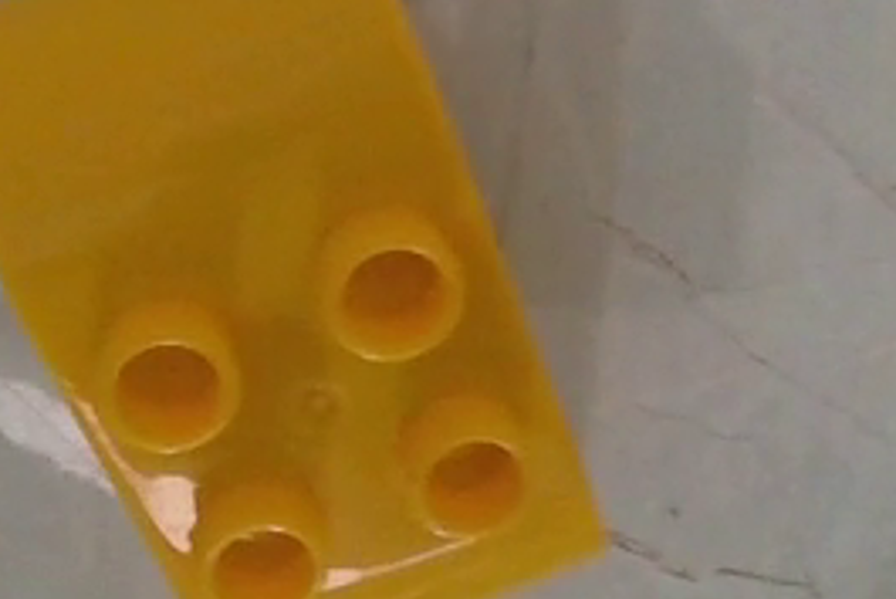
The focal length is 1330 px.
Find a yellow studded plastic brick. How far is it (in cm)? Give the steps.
Pixel: (234, 225)
Edges: (59, 376), (478, 201)
Apparent span = √((478 − 59)² + (376 − 201)²) = 454 px
Real span ≈ 3.0 cm
Distance from the camera = focal length × real span / apparent span = 1330 × 3.0 / 454 = 8.8 cm
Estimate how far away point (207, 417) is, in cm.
8.8
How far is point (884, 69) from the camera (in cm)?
11.2
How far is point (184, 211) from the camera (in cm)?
8.8
